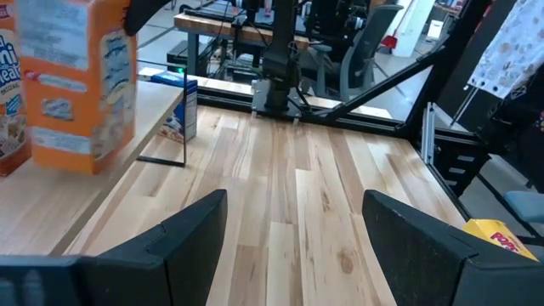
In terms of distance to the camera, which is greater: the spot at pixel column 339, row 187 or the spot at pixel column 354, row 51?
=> The spot at pixel column 354, row 51
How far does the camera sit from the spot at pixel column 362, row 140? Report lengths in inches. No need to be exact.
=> 27 inches
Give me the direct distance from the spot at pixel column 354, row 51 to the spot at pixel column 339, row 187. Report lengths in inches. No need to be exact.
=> 47 inches
